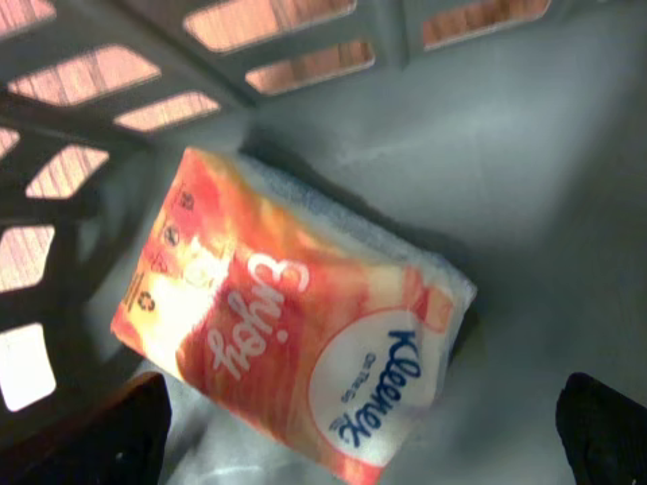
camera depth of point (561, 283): 11.0 cm
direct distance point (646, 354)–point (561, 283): 2.9 cm
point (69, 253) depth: 12.1 cm
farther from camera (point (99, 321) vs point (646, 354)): Point (99, 321)
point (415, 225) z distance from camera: 11.6 cm
